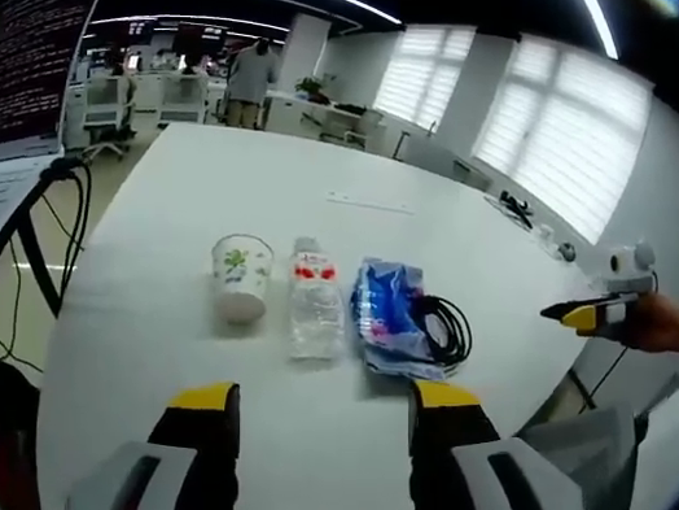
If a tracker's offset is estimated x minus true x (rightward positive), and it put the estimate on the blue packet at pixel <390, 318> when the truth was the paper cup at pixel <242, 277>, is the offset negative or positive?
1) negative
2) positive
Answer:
2
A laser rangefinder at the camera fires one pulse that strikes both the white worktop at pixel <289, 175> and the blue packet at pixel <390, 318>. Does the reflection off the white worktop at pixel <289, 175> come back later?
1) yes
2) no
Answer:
1
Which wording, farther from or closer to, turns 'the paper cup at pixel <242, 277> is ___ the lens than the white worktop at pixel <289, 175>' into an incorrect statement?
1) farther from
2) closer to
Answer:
1
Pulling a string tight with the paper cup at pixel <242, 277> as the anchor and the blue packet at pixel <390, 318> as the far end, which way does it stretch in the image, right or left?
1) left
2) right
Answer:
2
